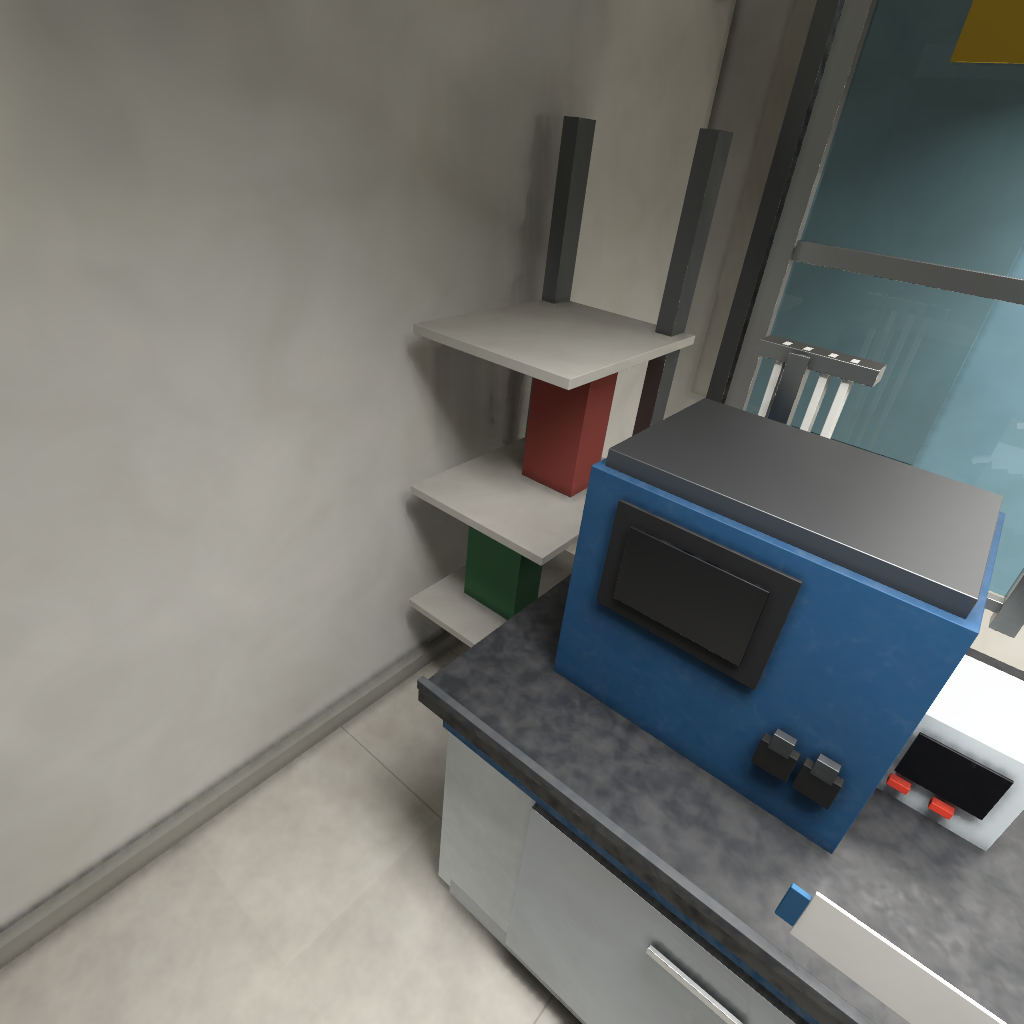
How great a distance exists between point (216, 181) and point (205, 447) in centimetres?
61.0

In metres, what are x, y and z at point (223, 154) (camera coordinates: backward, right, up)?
(-1.308, -0.617, 0.764)

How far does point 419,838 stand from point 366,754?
391 mm

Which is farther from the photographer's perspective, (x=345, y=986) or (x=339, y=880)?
(x=339, y=880)

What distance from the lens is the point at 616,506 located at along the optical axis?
1.23 metres

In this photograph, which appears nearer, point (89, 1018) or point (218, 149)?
point (218, 149)

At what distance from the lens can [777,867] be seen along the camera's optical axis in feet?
3.81

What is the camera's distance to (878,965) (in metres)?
0.88

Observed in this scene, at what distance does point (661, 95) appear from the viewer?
2444 millimetres

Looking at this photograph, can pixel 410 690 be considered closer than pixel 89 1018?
No

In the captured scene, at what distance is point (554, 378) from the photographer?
1.55 metres

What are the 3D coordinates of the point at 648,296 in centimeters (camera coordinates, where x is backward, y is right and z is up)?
(-303.7, 67.8, 107.0)

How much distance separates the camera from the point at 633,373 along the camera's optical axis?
3253 millimetres

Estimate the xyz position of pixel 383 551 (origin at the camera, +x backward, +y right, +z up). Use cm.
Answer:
(-224.8, -47.2, -14.5)

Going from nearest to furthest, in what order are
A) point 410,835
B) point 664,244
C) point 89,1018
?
point 89,1018 → point 410,835 → point 664,244

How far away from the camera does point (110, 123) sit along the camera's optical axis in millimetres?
1140

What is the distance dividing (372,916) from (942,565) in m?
1.80

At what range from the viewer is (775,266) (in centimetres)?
197.7

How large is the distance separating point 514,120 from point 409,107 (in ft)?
1.43

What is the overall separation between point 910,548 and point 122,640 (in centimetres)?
177.9

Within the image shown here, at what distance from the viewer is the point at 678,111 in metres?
2.58

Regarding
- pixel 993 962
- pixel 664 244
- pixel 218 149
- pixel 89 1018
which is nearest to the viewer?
pixel 993 962

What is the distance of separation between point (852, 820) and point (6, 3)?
2.01 metres
